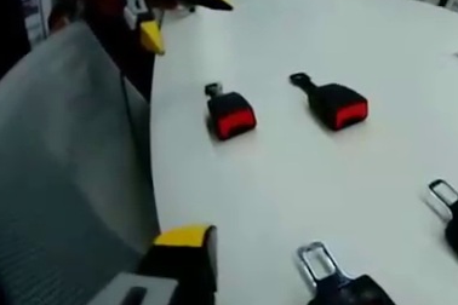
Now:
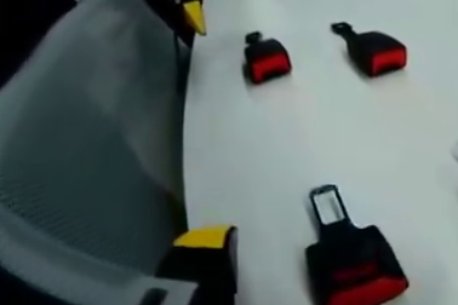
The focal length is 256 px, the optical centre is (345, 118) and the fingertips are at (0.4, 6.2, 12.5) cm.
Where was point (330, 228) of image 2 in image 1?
[323, 282]
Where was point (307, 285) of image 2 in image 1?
out of view
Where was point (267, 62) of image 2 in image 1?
[232, 118]
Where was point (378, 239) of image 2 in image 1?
[372, 285]
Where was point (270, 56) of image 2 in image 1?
[235, 111]
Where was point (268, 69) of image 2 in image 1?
[234, 125]
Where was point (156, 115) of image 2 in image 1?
[114, 165]
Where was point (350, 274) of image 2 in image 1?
out of view
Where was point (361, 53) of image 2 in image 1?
[324, 108]
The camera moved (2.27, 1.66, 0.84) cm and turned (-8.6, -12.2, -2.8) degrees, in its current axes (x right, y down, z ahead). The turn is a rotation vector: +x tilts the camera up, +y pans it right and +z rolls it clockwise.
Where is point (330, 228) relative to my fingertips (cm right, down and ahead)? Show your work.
Match in image 1: (323, 282)
Lens distortion: too large to triangulate
Depth ≈ 14.6 cm
Right of the camera ≈ -0.9 cm
Down from the camera ≈ 6.7 cm
Offset = (right, down, depth) - fingertips = (-0.9, 6.7, 14.6) - (0.4, 6.2, 12.5) = (-1.3, 0.5, 2.1) cm
Would the fingertips close on that exact spot? no
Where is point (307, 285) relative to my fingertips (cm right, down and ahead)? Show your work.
Match in image 1: out of view, so can't triangulate
Depth ≈ 13.1 cm
Right of the camera ≈ -2.3 cm
Down from the camera ≈ 10.2 cm
Offset = (right, down, depth) - fingertips = (-2.3, 10.2, 13.1) - (0.4, 6.2, 12.5) = (-2.7, 4.0, 0.6) cm
Would the fingertips close on that exact spot? no
